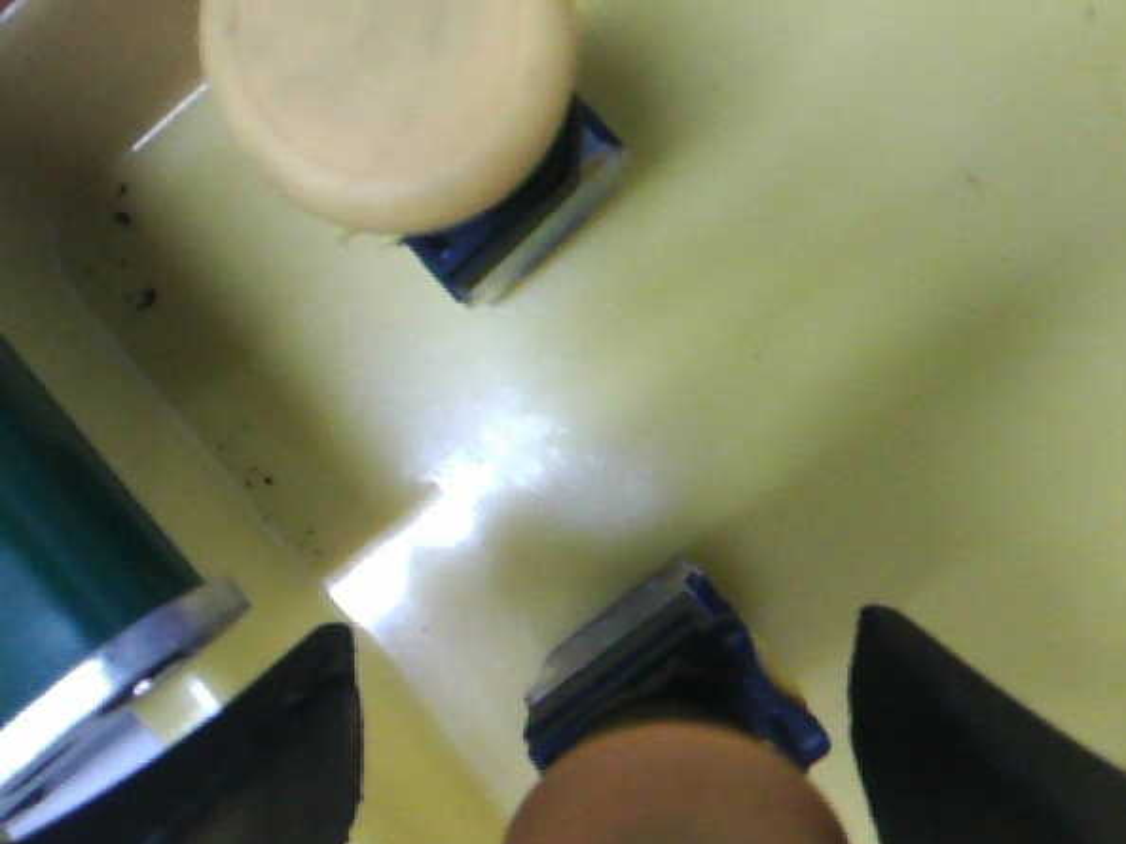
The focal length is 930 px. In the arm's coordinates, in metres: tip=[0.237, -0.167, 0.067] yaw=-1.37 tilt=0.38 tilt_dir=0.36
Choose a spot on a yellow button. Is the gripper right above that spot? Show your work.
Yellow button: pixel (399, 114)
Spot straight below the gripper: (624, 689)
Error right in the picture ≈ -0.021 m
Error up in the picture ≈ 0.064 m
Picture right, in the arm's axes = (cos(yaw), sin(yaw)) = (cos(-1.37), sin(-1.37)) = (0.199, -0.980)
Picture up, in the arm's axes = (-sin(yaw), cos(yaw)) = (0.980, 0.199)
Move = error right · picture right + error up · picture up = -0.021 · (0.199, -0.980) + 0.064 · (0.980, 0.199) = (0.059, 0.033) m
Goal = tip + move = (0.237, -0.167) + (0.059, 0.033) = (0.296, -0.134) m
Length of the move = √(0.059² + 0.033²) = 0.068 m
Lined up (within 0.02 m)? 0.068 ≥ 0.02, so no
